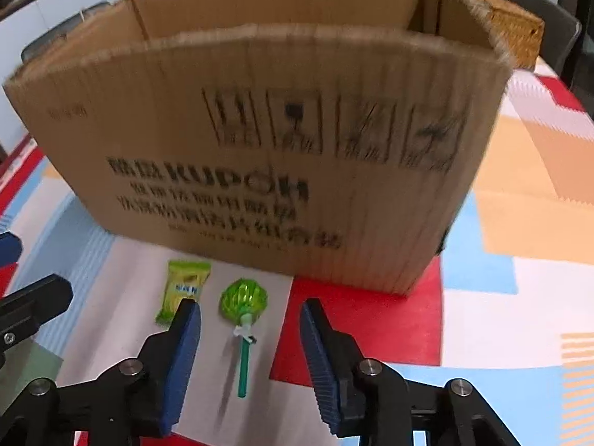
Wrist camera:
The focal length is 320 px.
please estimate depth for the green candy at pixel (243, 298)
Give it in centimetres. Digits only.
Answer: 17.1
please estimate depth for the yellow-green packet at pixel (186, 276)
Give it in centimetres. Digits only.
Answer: 19.8
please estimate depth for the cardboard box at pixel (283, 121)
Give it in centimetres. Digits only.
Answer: 9.7
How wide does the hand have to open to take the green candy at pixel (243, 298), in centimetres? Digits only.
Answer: 2.4
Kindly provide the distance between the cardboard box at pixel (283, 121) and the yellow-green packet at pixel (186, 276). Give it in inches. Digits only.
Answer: 5.2
